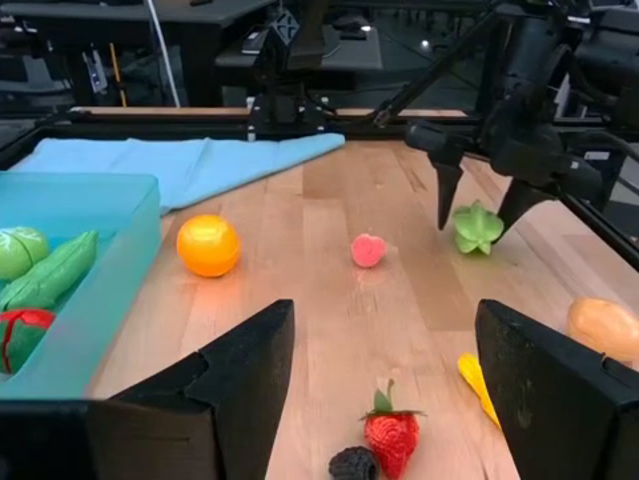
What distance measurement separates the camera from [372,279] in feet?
1.300

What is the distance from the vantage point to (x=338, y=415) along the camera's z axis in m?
0.277

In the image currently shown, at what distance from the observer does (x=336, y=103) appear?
0.972 metres

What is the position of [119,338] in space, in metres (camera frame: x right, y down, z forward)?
(-0.151, 0.074, 0.335)

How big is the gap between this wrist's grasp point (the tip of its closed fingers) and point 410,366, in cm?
22.0

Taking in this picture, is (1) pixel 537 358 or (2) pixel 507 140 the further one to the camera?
(2) pixel 507 140

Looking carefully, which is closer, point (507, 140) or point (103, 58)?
point (507, 140)

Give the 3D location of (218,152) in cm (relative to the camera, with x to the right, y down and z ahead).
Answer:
(-14.5, -12.6, 63.7)

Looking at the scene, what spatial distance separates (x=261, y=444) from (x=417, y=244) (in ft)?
1.256

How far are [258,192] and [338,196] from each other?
0.099 metres

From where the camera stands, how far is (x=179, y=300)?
0.370 metres

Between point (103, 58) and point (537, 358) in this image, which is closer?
point (537, 358)

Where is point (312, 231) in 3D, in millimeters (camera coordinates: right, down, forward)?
(-7, -9, 467)

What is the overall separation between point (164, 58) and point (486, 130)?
78.9cm

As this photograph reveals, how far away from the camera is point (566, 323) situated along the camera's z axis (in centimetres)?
34.5

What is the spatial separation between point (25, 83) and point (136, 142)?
7.780 feet

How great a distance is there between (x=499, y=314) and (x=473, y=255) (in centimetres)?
36.0

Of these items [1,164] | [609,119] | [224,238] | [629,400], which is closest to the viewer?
[629,400]

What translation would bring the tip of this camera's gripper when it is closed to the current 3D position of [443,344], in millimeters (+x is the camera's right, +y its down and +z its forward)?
(79, 61, 220)

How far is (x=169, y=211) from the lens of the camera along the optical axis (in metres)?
0.502

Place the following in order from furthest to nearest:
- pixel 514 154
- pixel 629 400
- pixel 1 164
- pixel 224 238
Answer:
pixel 1 164 > pixel 224 238 > pixel 514 154 > pixel 629 400

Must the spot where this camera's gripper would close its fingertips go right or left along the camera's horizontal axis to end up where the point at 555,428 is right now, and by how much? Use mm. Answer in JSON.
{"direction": "right", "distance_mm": 22}

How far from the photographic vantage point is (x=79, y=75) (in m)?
1.897

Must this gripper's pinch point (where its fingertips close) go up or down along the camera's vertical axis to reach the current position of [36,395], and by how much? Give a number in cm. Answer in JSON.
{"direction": "down", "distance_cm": 6.1}

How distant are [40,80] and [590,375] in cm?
303.2

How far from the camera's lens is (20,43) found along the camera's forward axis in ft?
5.648

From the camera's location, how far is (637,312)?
0.358 m
